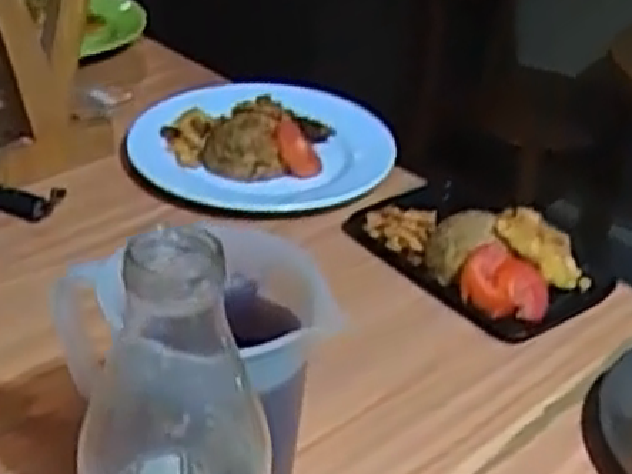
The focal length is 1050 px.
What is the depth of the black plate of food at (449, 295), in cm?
89.8
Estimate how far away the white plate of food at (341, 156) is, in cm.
102.6
